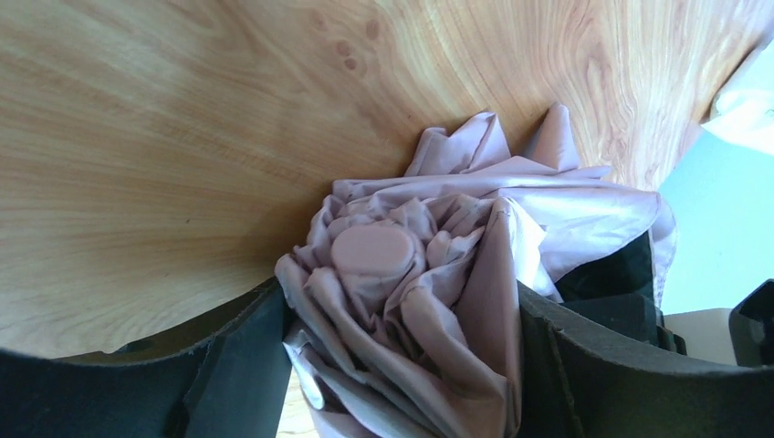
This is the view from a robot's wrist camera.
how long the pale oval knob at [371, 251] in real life Somewhere around 0.024 m.
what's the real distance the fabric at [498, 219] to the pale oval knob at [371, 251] They're about 0.040 m apart.
